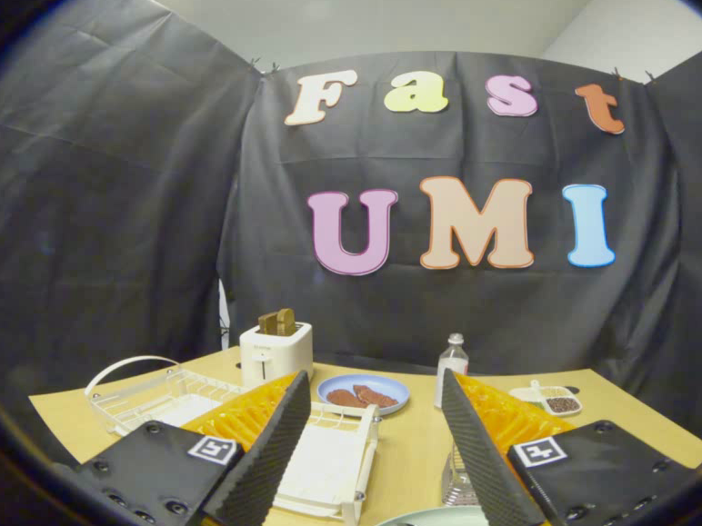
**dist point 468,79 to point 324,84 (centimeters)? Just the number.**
58.6

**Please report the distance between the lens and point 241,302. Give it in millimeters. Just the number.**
1077

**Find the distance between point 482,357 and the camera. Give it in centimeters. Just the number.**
87.4

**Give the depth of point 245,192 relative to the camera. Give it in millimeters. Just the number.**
1059

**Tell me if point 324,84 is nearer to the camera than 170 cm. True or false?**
true

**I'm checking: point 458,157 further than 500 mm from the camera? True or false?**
true

